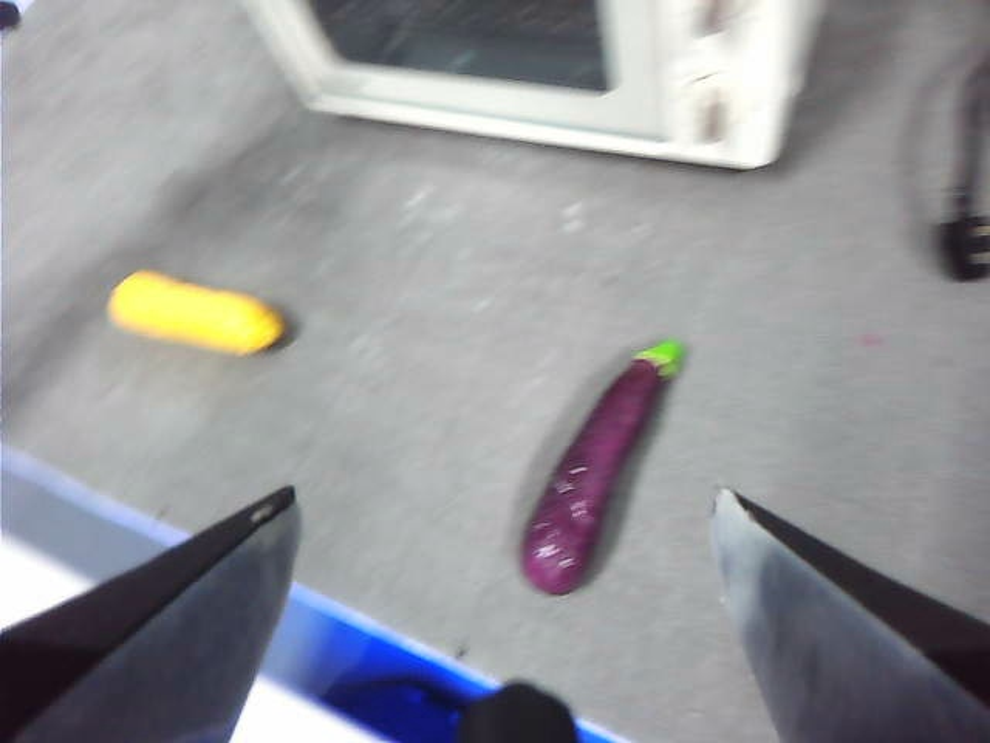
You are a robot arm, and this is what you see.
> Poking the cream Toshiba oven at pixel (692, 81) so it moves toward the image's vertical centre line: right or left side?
right
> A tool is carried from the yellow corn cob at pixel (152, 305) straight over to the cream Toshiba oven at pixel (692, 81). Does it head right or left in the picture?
right
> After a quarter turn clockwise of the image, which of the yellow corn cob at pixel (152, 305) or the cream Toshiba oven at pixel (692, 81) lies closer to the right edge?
the cream Toshiba oven
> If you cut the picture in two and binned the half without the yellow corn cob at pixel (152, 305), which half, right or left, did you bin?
right
